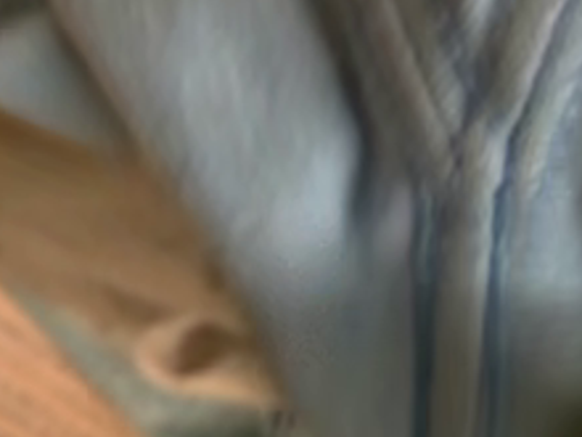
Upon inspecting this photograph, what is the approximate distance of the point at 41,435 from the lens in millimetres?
231

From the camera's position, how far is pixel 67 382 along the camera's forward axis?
0.232 meters

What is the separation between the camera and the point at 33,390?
0.228m

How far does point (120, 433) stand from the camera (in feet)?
0.789
